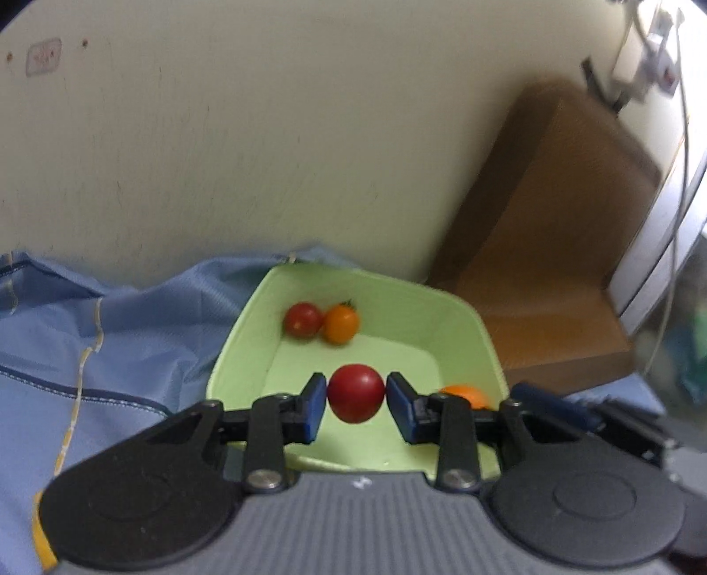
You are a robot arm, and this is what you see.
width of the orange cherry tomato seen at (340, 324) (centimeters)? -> Around 2.8 centimeters
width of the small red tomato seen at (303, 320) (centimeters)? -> Around 2.9 centimeters
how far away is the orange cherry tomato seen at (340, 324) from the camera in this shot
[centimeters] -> Around 24.9 centimeters
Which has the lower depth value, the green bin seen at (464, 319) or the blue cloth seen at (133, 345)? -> The blue cloth
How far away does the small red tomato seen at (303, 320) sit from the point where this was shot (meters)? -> Around 0.245 meters
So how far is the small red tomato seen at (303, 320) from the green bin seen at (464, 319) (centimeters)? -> Around 12.8 centimeters
